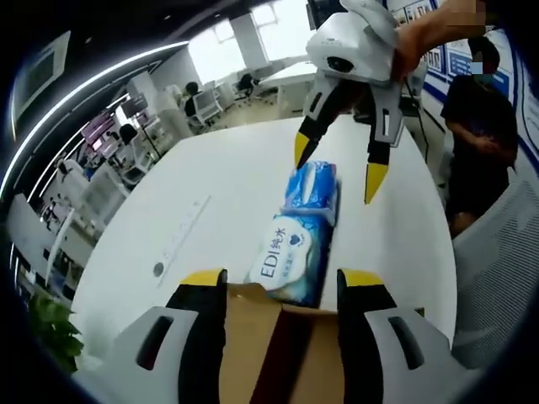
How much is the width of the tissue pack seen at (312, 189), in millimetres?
93 mm
